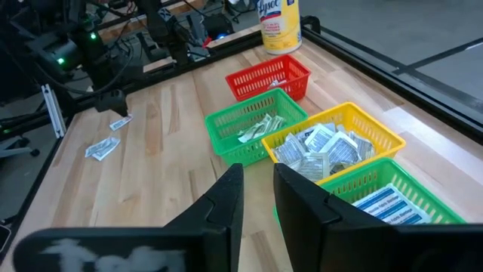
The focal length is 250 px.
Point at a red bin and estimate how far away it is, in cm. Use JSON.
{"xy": [250, 81], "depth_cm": 53.9}
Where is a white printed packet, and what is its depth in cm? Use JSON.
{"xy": [386, 204], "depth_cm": 26.4}
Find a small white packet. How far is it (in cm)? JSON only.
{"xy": [118, 124], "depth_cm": 60.3}
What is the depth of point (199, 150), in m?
0.46
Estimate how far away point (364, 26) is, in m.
2.42
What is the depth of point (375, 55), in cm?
199.5
